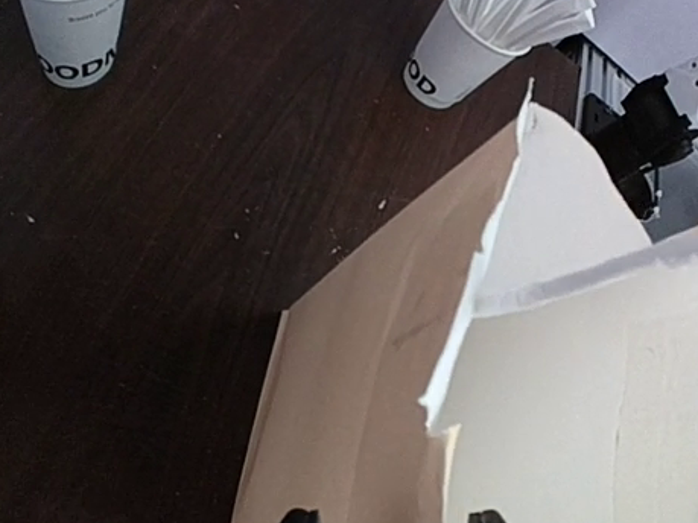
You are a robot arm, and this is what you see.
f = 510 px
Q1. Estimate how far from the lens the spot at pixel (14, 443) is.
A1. about 26.5 cm

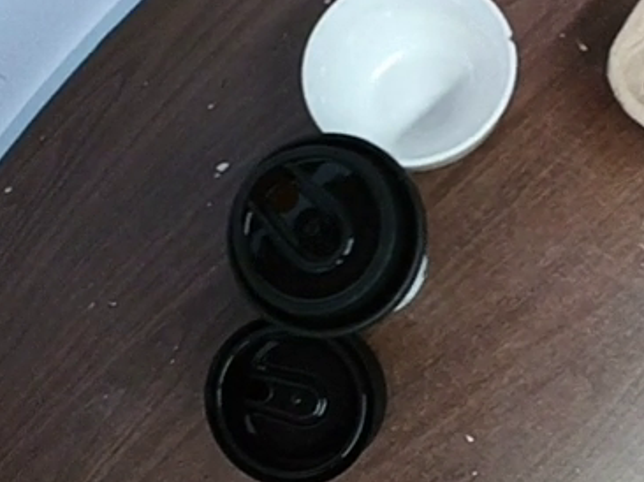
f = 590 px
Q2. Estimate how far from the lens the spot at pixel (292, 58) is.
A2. about 39.7 cm

